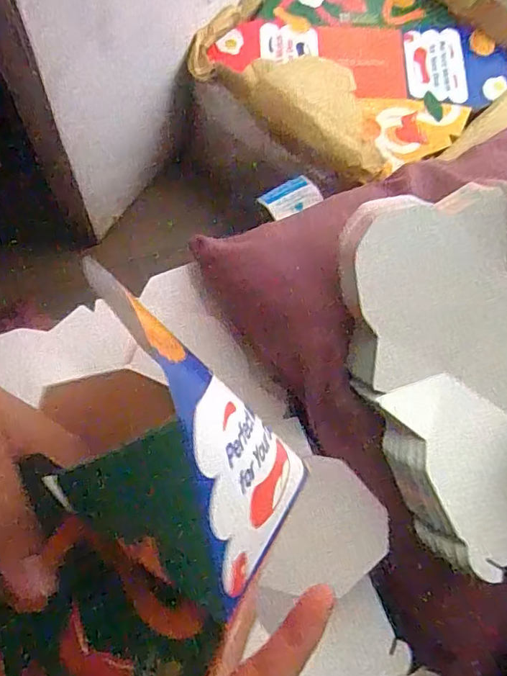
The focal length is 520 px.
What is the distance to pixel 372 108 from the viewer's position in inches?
20.93

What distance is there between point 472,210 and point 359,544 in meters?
0.25

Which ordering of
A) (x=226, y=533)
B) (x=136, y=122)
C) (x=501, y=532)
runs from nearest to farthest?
(x=226, y=533) < (x=501, y=532) < (x=136, y=122)

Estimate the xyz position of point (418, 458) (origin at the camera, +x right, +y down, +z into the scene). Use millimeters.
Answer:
(105, 78, 352)

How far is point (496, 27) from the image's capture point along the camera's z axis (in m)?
0.57

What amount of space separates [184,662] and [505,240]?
14.01 inches

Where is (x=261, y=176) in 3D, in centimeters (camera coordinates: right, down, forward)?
(0.5, -15.8, 52.0)

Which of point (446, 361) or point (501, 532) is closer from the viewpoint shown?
point (501, 532)

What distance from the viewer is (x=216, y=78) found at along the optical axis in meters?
0.51

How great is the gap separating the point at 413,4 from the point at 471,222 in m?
0.33

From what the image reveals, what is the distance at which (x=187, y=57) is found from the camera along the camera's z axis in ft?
1.68

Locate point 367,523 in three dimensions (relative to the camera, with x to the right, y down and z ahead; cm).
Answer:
(7.9, 13.2, 38.3)

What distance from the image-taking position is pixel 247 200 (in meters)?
0.52

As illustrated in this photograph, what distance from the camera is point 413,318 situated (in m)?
0.39

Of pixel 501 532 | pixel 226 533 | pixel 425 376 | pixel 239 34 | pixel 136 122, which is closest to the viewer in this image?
pixel 226 533

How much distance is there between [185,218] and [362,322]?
0.24 metres

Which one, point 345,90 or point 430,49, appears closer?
point 345,90

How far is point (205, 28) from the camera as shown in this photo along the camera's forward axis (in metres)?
0.51

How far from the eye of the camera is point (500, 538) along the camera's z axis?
0.35 m

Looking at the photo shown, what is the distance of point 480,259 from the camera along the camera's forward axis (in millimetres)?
397

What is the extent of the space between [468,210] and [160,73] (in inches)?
11.77

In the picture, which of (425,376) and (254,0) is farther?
(254,0)

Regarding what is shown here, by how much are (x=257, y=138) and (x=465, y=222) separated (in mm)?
225
